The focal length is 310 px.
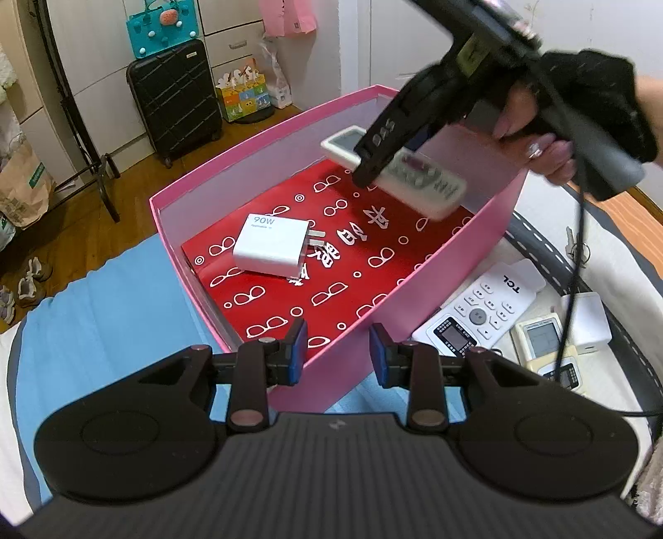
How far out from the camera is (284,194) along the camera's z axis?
1.043 ft

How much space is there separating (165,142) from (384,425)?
1.493 meters

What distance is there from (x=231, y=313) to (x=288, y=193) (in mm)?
144

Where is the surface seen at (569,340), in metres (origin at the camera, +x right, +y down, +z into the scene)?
(0.220, 0.078, 0.217)

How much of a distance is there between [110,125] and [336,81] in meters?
1.099

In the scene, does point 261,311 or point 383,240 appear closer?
point 261,311

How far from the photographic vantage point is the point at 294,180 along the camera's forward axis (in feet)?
1.081

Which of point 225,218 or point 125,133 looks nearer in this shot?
point 225,218

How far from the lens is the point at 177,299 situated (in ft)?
0.988

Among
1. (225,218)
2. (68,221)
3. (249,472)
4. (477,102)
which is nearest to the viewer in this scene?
(249,472)

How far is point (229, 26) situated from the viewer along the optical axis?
3.923ft

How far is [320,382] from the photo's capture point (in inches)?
6.58

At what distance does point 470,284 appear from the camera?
0.278 meters

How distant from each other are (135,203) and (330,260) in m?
1.223

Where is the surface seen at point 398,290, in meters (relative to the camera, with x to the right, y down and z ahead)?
(0.035, 0.018, 0.162)

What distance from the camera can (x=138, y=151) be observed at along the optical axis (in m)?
1.294

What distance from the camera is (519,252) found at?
0.982ft

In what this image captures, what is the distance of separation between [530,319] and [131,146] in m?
1.686

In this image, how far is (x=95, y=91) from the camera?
938 mm

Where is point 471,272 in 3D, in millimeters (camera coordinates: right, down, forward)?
(129, 14, 267)

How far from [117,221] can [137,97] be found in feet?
1.752

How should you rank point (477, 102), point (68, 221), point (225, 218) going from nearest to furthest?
point (477, 102), point (225, 218), point (68, 221)

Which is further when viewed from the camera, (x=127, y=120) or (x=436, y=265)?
(x=127, y=120)
